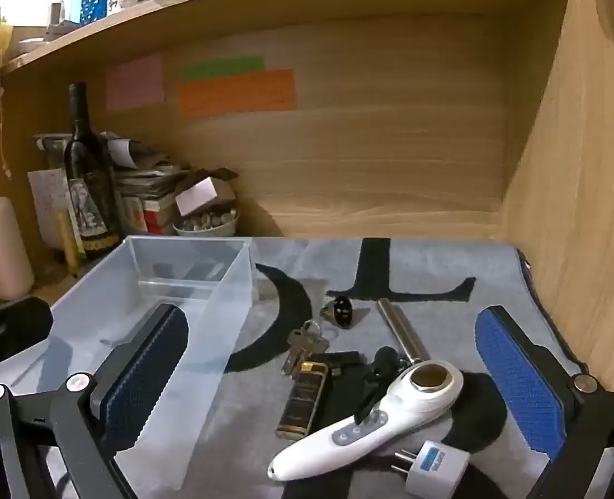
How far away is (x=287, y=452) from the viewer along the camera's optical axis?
0.199 m

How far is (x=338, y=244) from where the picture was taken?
0.498 meters

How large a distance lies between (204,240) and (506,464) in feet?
1.154

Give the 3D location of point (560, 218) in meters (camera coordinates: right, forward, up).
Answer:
(0.249, 0.274, 0.025)

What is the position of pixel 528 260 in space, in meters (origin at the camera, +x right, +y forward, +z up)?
(0.268, 0.358, -0.019)

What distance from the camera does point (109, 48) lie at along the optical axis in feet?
1.247

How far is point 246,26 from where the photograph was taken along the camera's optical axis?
0.407m

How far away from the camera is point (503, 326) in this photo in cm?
8.6

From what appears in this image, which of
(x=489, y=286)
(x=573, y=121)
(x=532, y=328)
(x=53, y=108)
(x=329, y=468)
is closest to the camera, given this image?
(x=329, y=468)

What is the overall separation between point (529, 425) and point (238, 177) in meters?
0.543

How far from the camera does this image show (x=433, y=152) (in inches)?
18.32

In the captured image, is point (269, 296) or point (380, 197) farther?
point (380, 197)

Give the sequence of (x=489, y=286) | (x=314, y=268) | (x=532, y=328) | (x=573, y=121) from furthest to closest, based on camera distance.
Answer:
1. (x=314, y=268)
2. (x=489, y=286)
3. (x=532, y=328)
4. (x=573, y=121)

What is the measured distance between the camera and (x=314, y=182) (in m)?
0.529

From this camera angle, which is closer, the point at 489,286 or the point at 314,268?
the point at 489,286

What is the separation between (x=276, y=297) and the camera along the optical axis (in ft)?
1.305

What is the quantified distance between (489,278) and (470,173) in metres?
0.176

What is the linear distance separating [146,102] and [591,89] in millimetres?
641

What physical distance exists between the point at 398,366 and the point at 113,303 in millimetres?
300

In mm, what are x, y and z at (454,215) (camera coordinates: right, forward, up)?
(226, 496, 50)

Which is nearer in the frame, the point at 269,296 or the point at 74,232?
the point at 269,296

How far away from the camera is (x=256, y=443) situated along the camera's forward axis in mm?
222

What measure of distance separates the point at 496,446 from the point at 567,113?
0.292 meters
